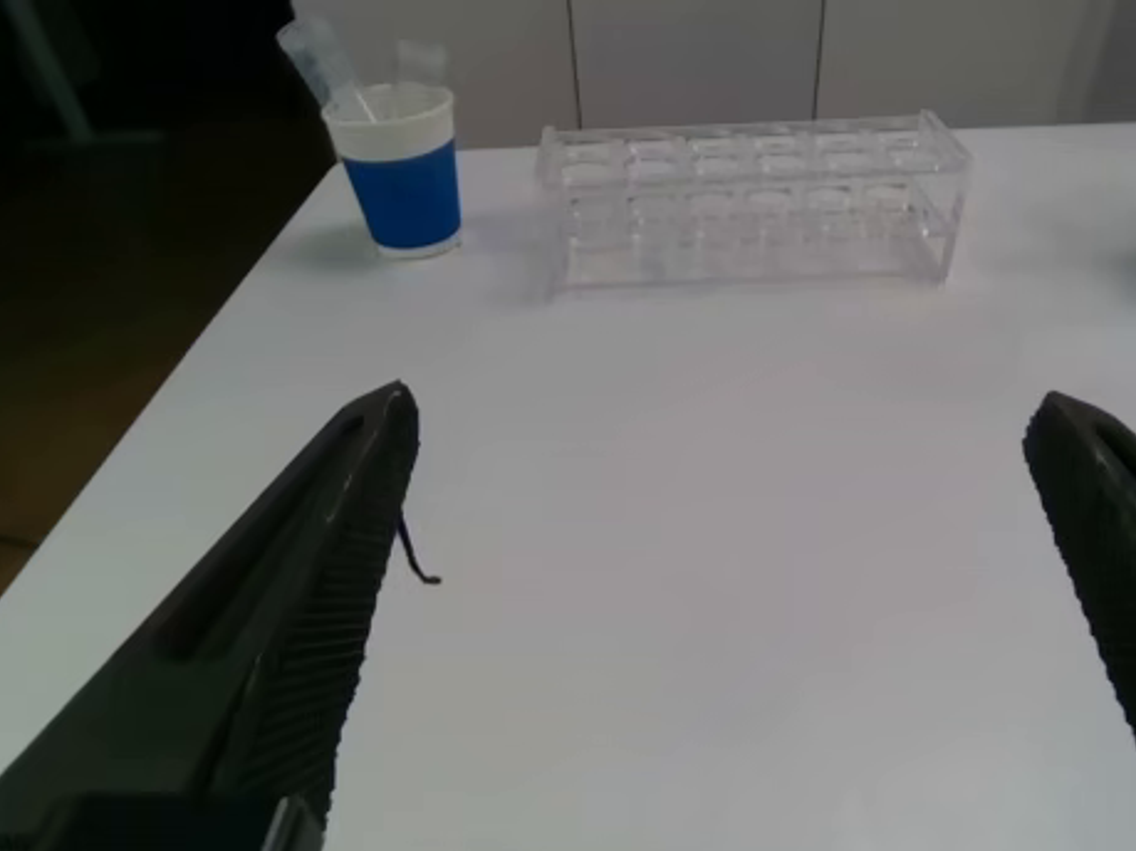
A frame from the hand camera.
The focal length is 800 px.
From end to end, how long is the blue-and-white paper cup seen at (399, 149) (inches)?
4.2 inches
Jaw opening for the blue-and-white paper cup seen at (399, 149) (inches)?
2.6 inches
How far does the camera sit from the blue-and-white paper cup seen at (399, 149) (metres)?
0.469 metres
